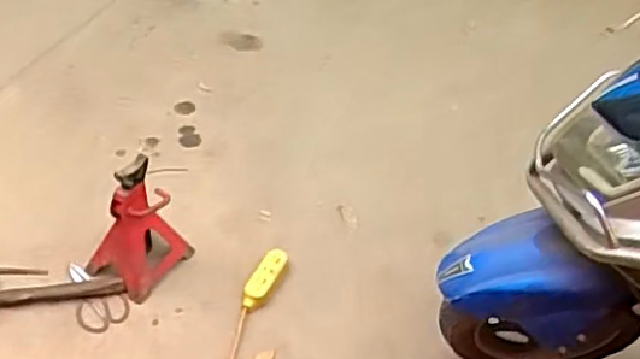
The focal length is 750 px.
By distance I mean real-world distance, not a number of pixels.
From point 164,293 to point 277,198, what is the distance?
1.218 ft

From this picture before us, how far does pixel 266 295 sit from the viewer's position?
1673 mm

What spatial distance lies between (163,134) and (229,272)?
578 mm

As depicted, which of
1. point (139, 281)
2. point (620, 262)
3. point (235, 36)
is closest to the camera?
point (620, 262)

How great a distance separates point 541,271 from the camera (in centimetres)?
119.6

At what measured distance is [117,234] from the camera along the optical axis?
65.92 inches

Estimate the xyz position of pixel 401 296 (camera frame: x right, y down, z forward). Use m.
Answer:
(0.181, 0.259, 1.653)

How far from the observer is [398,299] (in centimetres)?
164.6

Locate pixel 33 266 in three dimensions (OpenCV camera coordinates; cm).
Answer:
(-68.5, 20.9, 179.3)

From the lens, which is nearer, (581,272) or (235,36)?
(581,272)

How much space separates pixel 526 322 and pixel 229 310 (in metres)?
0.688

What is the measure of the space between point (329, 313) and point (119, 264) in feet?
1.599

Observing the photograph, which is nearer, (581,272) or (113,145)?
(581,272)

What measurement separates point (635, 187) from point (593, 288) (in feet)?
0.783

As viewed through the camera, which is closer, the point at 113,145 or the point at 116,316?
the point at 116,316

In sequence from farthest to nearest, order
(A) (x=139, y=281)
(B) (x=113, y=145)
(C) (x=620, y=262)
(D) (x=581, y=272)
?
(B) (x=113, y=145), (A) (x=139, y=281), (D) (x=581, y=272), (C) (x=620, y=262)

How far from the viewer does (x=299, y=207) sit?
73.30 inches

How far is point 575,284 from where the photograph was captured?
117.6cm

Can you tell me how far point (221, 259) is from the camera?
180.3 centimetres

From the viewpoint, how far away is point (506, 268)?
4.015 ft

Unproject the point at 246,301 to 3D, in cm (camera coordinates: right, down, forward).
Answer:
(-16.4, 27.3, 167.6)

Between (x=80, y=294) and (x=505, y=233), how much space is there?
3.233 ft

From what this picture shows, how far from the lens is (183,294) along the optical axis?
1712mm
